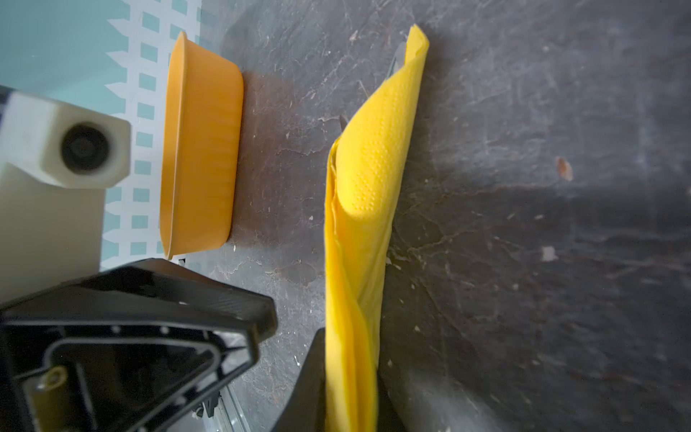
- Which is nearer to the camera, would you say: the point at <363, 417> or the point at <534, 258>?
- The point at <363, 417>.
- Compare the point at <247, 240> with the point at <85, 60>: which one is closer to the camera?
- The point at <247, 240>.
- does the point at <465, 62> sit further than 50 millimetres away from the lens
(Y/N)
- Y.
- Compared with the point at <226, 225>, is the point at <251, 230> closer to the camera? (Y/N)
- Y.
